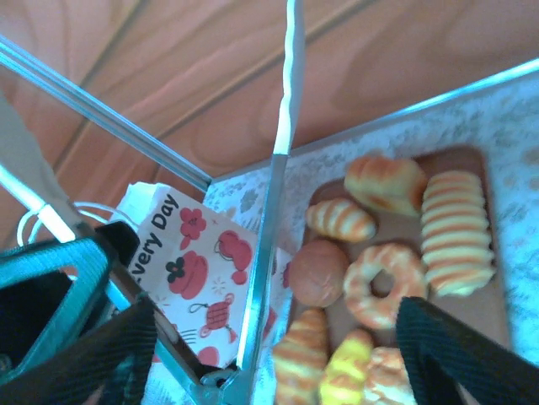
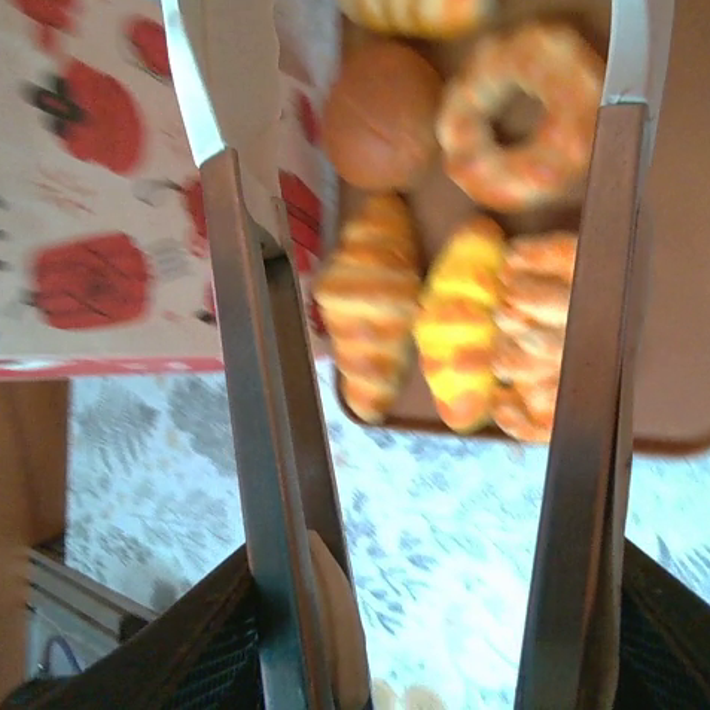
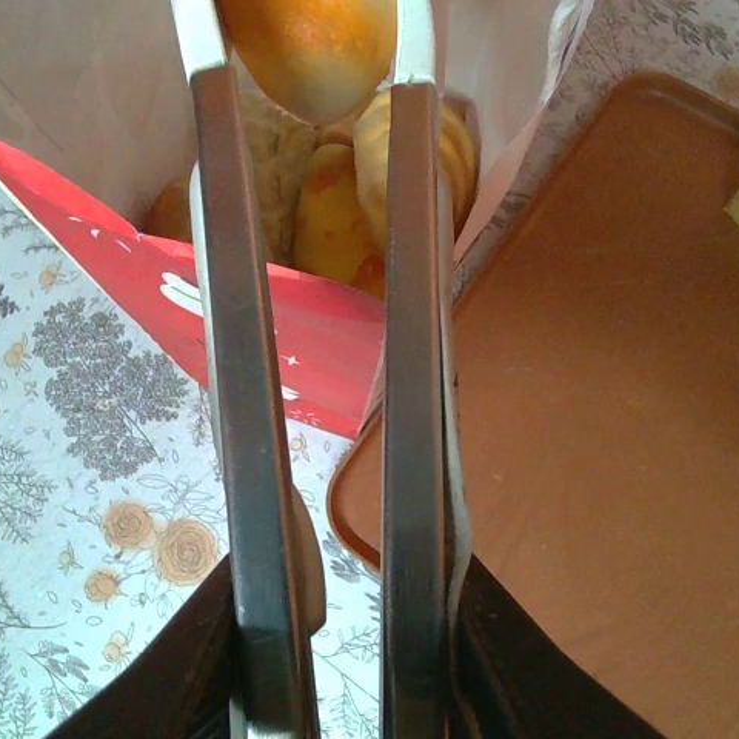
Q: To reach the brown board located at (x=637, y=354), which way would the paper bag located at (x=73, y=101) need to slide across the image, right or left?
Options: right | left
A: right
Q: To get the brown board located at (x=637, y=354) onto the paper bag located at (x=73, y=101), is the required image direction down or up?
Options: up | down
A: up
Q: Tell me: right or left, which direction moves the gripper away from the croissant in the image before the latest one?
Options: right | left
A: right
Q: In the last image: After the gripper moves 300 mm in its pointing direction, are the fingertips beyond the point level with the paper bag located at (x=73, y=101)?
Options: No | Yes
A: Yes
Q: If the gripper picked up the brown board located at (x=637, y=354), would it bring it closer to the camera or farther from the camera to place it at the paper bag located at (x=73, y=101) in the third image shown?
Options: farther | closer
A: closer
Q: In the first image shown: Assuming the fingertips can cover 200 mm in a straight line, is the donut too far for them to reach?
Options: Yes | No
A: Yes
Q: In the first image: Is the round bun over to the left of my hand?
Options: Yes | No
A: No
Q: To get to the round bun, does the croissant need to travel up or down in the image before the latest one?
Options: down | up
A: up
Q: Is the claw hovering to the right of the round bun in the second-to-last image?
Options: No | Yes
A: Yes
